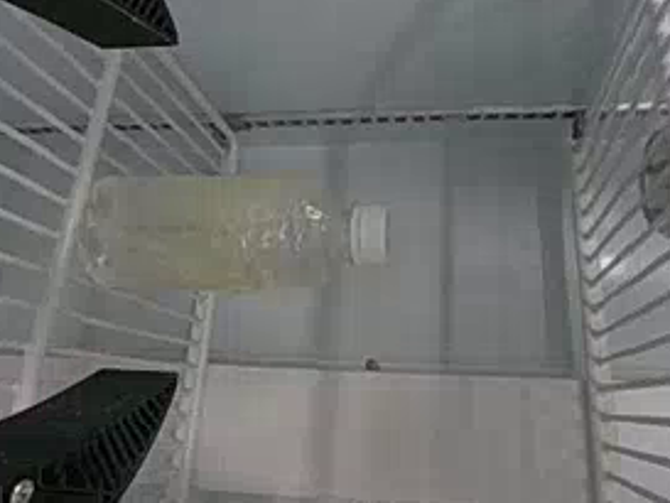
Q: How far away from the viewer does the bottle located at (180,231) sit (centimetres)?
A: 25.5 cm
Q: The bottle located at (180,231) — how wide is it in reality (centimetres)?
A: 5.5 cm
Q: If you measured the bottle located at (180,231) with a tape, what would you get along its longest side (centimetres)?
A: 15.1 cm
